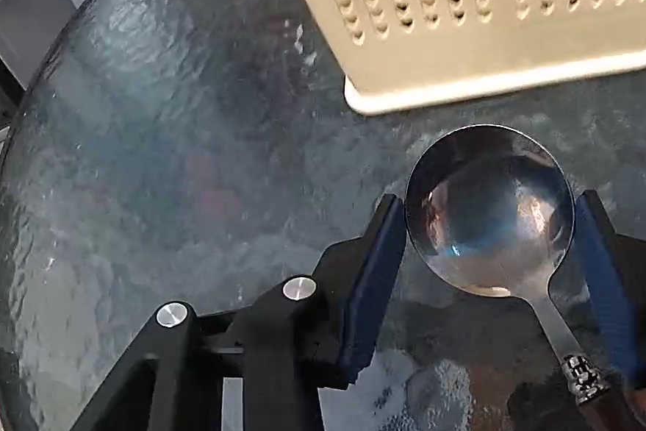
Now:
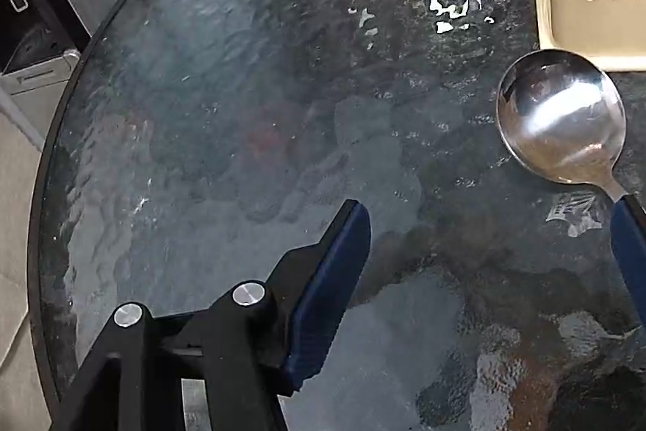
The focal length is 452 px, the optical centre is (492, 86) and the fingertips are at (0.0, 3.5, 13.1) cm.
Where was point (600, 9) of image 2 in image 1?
[377, 50]
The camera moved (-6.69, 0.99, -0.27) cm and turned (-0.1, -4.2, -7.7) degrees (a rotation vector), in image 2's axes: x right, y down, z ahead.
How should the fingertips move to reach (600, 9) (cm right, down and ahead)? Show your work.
Match in image 1: (377, 50)
Lens distortion: small
Corrected for the turn = (377, 50) rotated by (0.1, 4.2, 7.7) degrees = (417, 37)
Shift in x = 417 − 600 = -183 px
Pixels from centre = 417 − 492 = -75 px
Depth = (focal length × move right − pixels from centre × move ahead) ÷ shift = (452 × (-6.69) − (-75) × (-0.27)) ÷ (-183) = (-3023.88 − 20.25) ÷ (-183) = -3044.13 ÷ (-183) = 16.6 cm
Right of the camera ≈ 4.1 cm
Down from the camera ≈ -2.9 cm
From the fingertips = (right, down, depth) − fingertips = (4.1, -2.9, 16.6) − (0.0, 3.5, 13.1) = (4.1, -6.4, 3.5) cm
If I closed now, would that point be between the fingertips? no
